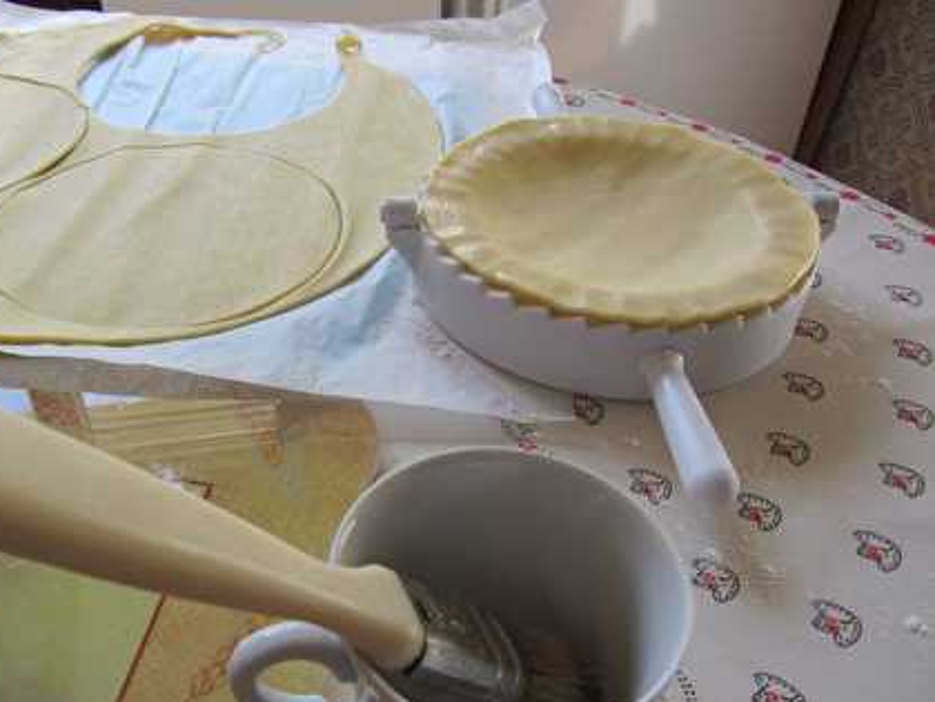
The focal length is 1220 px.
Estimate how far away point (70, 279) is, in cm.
47.7
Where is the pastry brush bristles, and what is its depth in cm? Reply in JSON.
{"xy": [555, 683], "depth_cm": 30.7}
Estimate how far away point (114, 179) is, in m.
0.540
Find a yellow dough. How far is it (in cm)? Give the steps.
Pixel: (622, 219)
Edge pixels: (426, 192), (818, 246)
Apparent span = √((818 - 426)² + (246 - 192)²) = 396 px
Actual span ≈ 14.2 cm
Depth = focal length × actual span / apparent span = 1220 × 14.2 / 396 = 43.7 cm
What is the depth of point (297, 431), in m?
0.422
